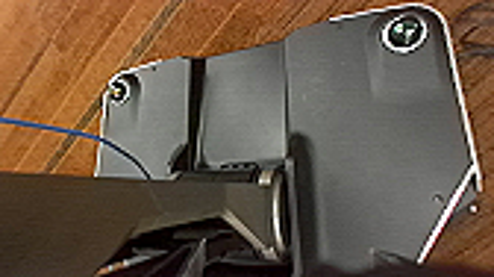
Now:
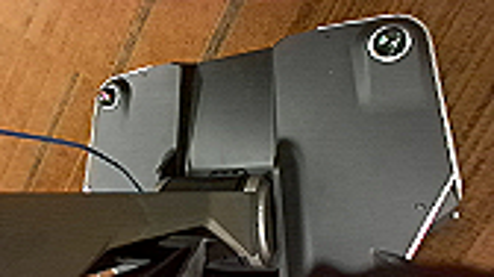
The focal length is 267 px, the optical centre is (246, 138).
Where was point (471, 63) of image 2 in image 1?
out of view
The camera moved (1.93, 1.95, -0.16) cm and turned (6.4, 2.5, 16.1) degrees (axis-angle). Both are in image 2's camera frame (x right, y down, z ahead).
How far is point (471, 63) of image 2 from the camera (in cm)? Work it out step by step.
Match in image 1: out of view, so can't triangulate
Depth ≈ 56.6 cm
